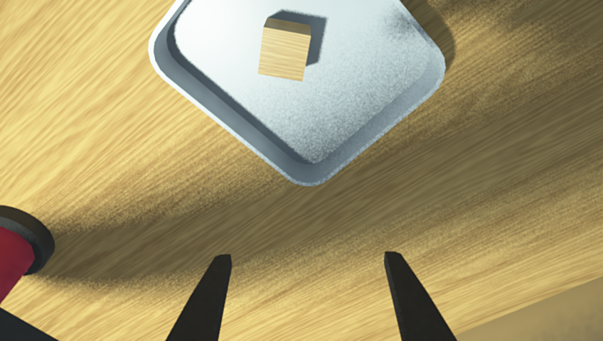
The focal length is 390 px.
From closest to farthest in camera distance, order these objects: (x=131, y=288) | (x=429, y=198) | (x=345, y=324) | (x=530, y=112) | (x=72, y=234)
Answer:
1. (x=530, y=112)
2. (x=429, y=198)
3. (x=72, y=234)
4. (x=131, y=288)
5. (x=345, y=324)

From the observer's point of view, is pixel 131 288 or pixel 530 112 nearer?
pixel 530 112

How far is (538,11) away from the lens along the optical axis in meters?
0.309

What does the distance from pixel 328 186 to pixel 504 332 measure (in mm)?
307

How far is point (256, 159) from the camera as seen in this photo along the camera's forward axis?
38.4cm

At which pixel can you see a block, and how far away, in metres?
[284, 49], 0.289 metres

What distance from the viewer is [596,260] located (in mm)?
452

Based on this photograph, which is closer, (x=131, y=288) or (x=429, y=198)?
(x=429, y=198)

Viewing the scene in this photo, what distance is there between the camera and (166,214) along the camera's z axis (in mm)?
421

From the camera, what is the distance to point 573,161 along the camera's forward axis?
382mm

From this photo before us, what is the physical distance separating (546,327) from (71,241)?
561 mm

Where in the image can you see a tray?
[335, 94]

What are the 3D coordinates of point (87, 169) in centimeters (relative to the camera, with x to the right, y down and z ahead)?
(-21.4, -0.1, 39.1)

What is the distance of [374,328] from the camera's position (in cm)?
52.2

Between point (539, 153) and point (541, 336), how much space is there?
0.233m

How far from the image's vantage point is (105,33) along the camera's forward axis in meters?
0.321

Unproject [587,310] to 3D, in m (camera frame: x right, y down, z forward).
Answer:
(0.328, 0.161, 0.450)

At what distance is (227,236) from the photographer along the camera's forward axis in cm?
43.8

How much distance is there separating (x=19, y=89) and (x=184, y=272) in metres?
0.253
